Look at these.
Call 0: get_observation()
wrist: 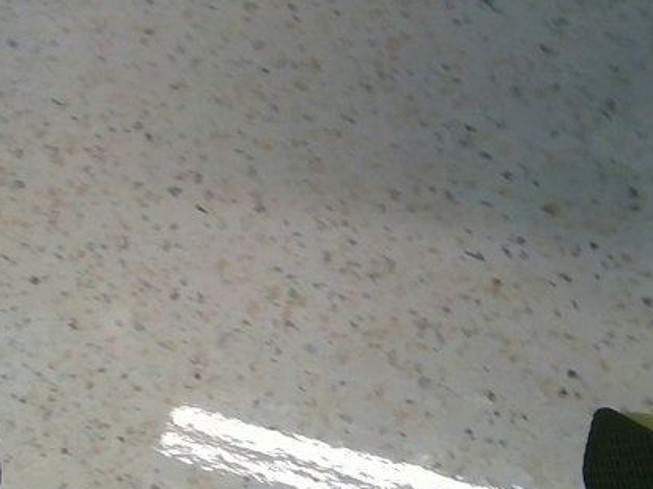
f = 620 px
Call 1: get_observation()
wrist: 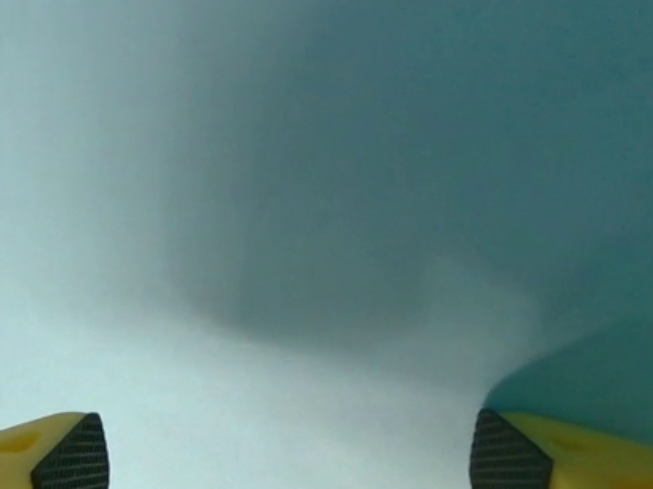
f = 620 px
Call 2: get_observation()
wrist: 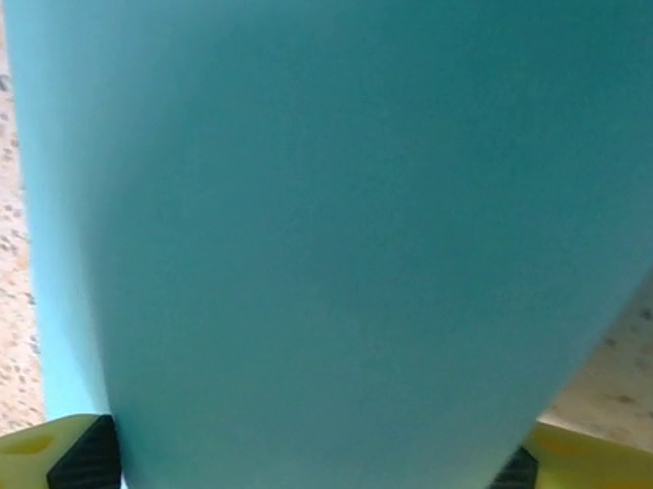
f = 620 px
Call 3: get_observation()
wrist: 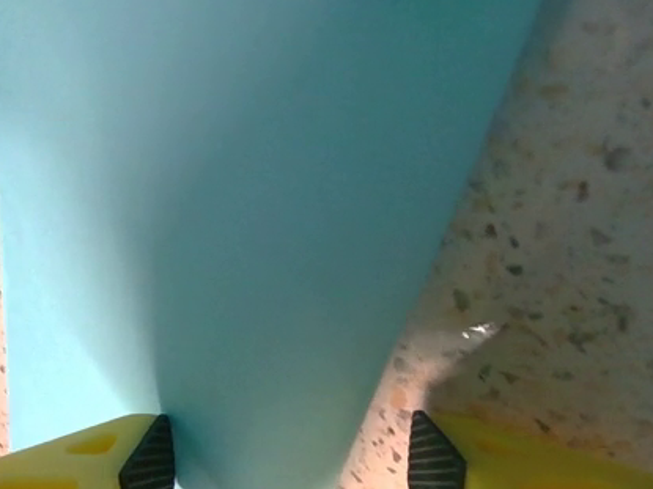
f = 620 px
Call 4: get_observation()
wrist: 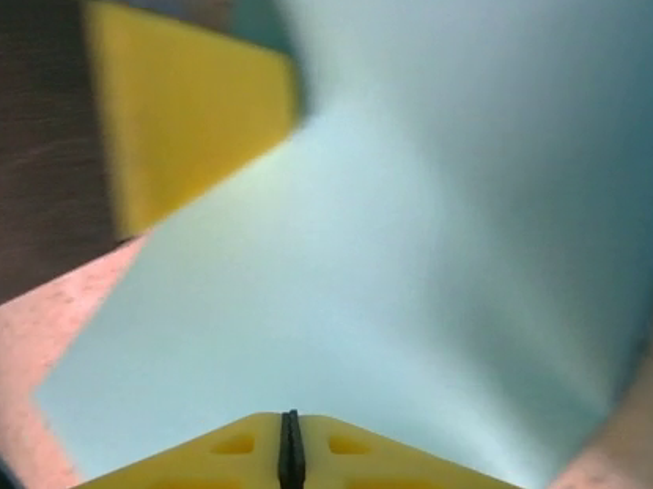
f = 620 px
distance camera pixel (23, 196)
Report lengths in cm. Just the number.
8.7
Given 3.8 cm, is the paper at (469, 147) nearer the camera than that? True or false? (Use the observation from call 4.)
false
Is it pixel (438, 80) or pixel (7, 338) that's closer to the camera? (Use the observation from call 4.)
pixel (438, 80)
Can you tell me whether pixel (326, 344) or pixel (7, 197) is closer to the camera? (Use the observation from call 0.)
pixel (326, 344)
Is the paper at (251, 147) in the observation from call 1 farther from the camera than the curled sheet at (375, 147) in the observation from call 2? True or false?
true
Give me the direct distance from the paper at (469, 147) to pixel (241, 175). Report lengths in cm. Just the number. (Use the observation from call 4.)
5.7
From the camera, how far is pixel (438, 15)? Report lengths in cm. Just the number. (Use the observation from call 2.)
7.0
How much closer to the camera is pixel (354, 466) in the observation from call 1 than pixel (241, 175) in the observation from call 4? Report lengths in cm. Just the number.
2.6
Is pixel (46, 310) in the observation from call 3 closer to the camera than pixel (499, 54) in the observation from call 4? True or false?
false
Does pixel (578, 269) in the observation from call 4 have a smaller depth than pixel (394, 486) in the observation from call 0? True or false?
true
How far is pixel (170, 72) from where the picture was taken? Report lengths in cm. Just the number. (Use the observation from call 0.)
19.9
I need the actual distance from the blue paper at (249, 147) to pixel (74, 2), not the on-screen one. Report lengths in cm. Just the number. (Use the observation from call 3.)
3.7
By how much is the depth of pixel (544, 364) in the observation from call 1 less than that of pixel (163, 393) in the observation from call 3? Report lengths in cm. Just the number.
3.3
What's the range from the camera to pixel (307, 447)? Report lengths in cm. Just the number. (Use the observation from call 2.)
8.9
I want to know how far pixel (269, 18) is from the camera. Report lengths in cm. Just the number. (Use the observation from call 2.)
7.4
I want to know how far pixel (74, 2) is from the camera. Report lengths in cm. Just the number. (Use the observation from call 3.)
9.3
